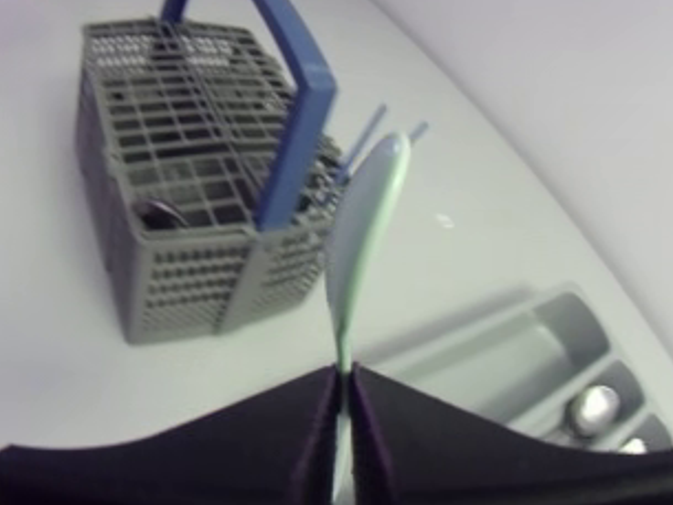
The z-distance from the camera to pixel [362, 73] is 700 mm.
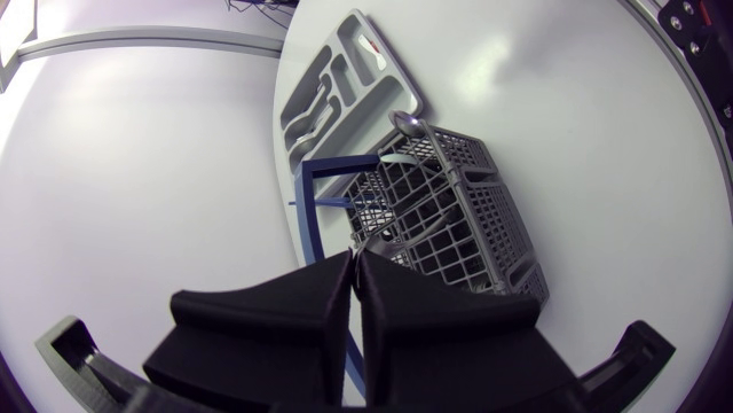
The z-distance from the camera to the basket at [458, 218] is 194 mm.
